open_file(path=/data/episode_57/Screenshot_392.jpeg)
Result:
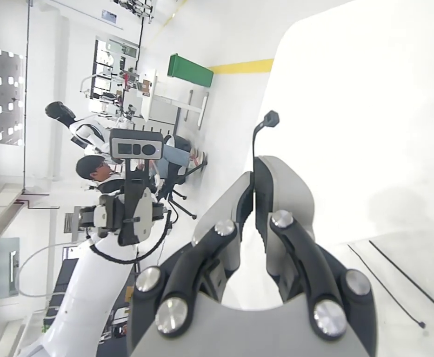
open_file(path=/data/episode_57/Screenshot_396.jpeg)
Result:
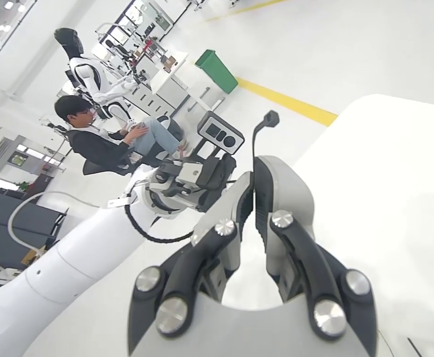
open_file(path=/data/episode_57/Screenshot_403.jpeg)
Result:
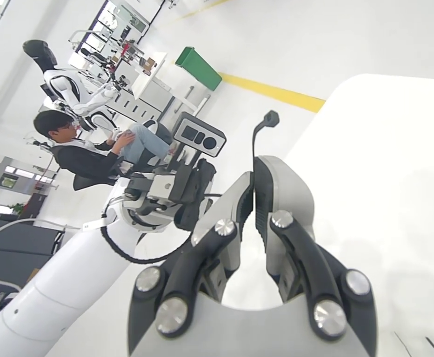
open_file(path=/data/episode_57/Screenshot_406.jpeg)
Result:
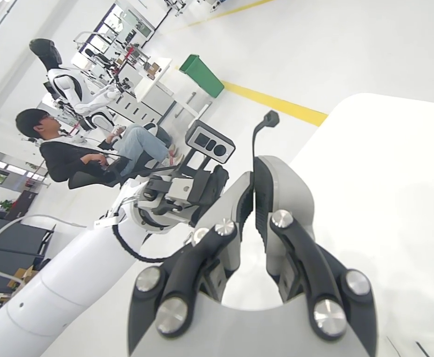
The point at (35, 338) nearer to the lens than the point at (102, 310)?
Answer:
yes
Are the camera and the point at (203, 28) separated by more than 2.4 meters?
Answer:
yes
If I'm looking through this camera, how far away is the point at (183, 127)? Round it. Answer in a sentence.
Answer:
The point at (183, 127) is at a depth of 2.9 meters.
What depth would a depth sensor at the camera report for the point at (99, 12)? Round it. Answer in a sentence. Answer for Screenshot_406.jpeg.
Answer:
Seen from the camera, the point at (99, 12) lies at a depth of 5.9 meters.
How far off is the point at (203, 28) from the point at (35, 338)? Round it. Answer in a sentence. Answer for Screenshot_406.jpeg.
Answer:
Measured in 3D, the distance from the point at (35, 338) to the point at (203, 28) is 5.4 meters.
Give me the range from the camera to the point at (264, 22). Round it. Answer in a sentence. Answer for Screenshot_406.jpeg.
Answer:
The range from the camera to the point at (264, 22) is 2.6 meters.
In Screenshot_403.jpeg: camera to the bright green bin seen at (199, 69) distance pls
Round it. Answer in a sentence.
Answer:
Relative to the camera, the bright green bin seen at (199, 69) sits at a depth of 2.4 meters.
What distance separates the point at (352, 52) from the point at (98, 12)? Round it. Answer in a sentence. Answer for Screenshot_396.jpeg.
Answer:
The distance of the point at (352, 52) from the point at (98, 12) is about 7.0 meters.
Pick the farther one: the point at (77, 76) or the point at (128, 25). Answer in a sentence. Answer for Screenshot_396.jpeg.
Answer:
Of the pair the point at (77, 76) and the point at (128, 25), the one farther out is the point at (128, 25).
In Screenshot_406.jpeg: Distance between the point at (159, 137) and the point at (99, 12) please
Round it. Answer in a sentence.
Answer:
The distance separating the point at (159, 137) and the point at (99, 12) is roughly 5.5 meters.
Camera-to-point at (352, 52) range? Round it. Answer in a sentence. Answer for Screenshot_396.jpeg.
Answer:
Measured from the camera, the point at (352, 52) is 1.4 meters away.
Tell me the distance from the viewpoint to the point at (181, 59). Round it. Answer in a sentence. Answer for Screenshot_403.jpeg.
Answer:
The camera sees the point at (181, 59) at a depth of 2.3 meters.
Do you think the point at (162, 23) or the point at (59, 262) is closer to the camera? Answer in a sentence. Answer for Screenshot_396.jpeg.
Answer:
Weighing the point at (162, 23) against the point at (59, 262) for camera distance, the nearer is the point at (59, 262).
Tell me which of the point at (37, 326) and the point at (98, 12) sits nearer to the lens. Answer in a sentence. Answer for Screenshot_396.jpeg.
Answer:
Out of the point at (37, 326) and the point at (98, 12), closest to the camera is the point at (37, 326).
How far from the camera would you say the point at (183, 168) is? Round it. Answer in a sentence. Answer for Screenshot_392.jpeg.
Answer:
Relative to the camera, the point at (183, 168) sits at a depth of 2.9 meters.
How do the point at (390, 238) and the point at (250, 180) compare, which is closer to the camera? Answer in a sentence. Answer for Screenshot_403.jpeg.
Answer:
The point at (390, 238) and the point at (250, 180) differ in depth, and the closer of them is the point at (250, 180).
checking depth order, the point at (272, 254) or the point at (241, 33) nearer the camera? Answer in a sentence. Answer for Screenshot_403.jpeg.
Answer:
Looking at the point at (272, 254) and the point at (241, 33), what sits nearer the lens is the point at (272, 254).
